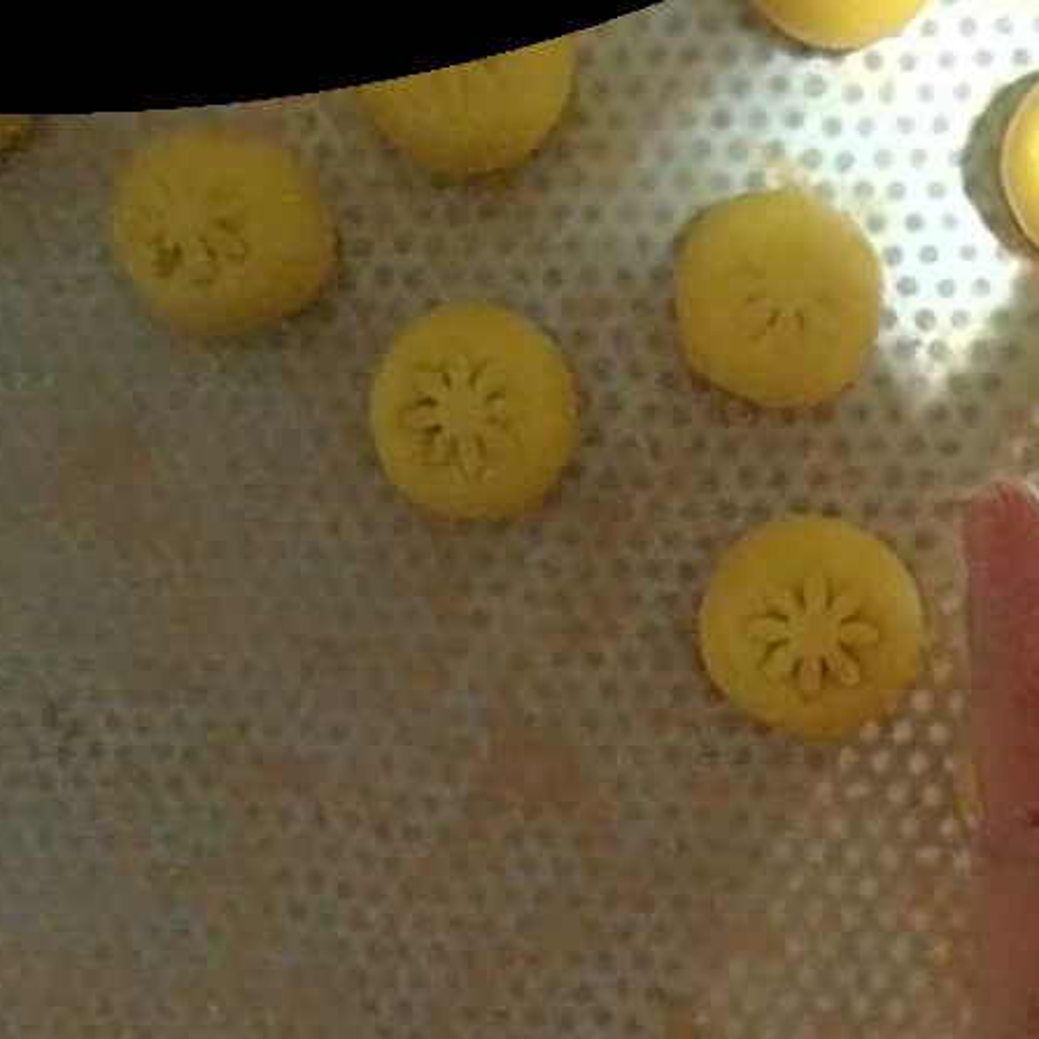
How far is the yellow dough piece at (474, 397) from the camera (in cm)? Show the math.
Edge pixels: (474, 303), (474, 520)
Actual size ≈ 3.0 cm
Size in the image = 520 - 303 = 217 px
Focal length ≈ 1410 px
Depth = focal length * actual size / size in the image = 1410 * 3.0 / 217 = 19.5 cm
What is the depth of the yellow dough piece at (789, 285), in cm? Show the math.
Edge pixels: (777, 188), (777, 408)
Actual size ≈ 2.9 cm
Size in the image = 408 - 188 = 220 px
Depth = focal length * actual size / size in the image = 1410 * 2.9 / 220 = 18.6 cm
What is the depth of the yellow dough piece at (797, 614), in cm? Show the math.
Edge pixels: (696, 627), (926, 627)
Actual size ≈ 3.1 cm
Size in the image = 926 - 696 = 230 px
Depth = focal length * actual size / size in the image = 1410 * 3.1 / 230 = 19.0 cm
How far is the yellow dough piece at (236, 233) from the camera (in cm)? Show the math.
Edge pixels: (109, 233), (335, 233)
Actual size ≈ 3.2 cm
Size in the image = 335 - 109 = 226 px
Depth = focal length * actual size / size in the image = 1410 * 3.2 / 226 = 20.0 cm
